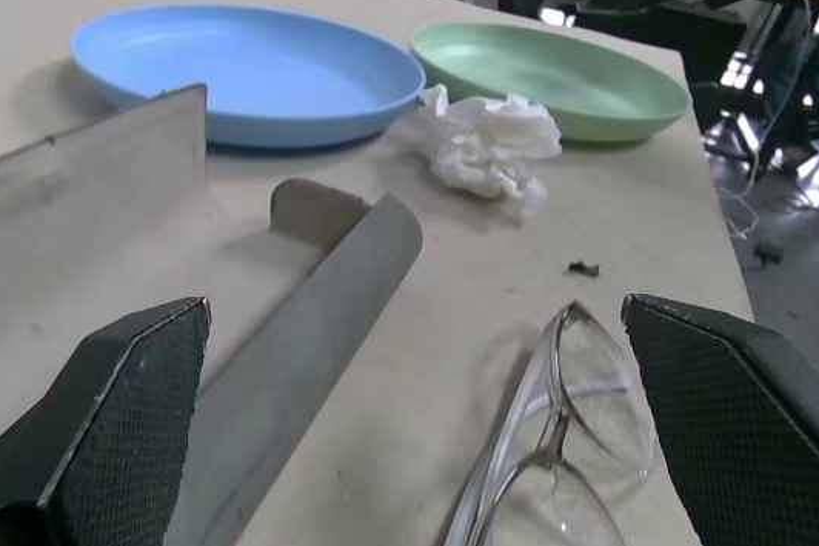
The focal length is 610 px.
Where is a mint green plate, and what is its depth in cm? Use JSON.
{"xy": [602, 96], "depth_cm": 45.2}
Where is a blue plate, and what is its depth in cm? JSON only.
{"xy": [325, 76], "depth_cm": 38.4}
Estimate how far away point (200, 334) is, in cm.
9.7
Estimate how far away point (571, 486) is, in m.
0.162
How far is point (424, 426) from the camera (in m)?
0.172
